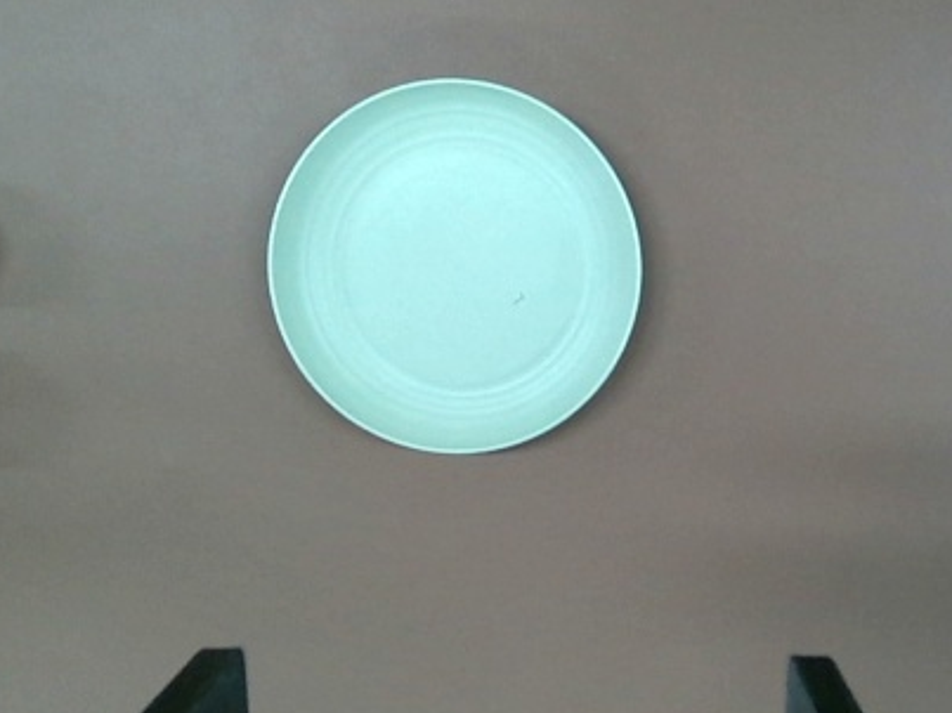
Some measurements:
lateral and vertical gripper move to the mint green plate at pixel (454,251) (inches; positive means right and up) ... (-2.6, +2.6)
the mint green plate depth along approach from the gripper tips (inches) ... 16.6
